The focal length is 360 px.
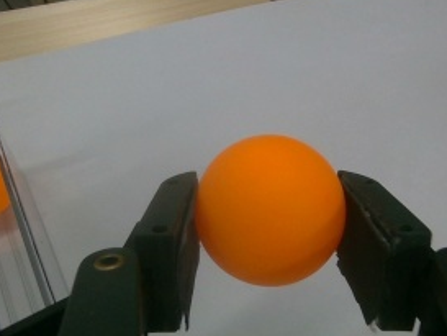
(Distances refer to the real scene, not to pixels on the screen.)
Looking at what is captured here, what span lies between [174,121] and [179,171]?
0.150ft

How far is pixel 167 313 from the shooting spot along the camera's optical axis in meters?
0.073

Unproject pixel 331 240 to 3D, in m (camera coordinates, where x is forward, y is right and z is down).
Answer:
(0.076, 0.023, 0.016)

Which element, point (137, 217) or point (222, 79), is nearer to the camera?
point (137, 217)

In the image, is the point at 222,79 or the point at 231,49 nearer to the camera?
the point at 222,79

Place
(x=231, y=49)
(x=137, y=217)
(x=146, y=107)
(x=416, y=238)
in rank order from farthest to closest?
(x=231, y=49)
(x=146, y=107)
(x=137, y=217)
(x=416, y=238)

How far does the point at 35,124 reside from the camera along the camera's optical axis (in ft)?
0.827

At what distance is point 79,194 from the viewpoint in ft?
0.740

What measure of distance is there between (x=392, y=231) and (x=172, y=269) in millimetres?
43

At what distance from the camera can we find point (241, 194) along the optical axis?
71mm

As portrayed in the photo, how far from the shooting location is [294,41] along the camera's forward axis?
1.162 ft

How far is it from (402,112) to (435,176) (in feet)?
0.226

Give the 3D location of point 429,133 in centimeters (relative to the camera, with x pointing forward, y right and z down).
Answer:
(30.5, 18.0, -3.0)

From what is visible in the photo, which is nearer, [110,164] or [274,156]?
[274,156]

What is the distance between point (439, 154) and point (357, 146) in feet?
0.241

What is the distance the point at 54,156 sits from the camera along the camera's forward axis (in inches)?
9.41

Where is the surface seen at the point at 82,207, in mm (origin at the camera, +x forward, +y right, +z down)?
(221, -87, 24)

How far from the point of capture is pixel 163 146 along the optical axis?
257 mm

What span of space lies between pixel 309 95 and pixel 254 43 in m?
0.079

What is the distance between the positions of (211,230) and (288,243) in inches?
0.67

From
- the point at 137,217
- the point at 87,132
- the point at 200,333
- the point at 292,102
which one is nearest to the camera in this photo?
the point at 200,333

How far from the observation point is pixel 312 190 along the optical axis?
71 millimetres

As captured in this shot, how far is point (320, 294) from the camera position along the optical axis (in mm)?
209
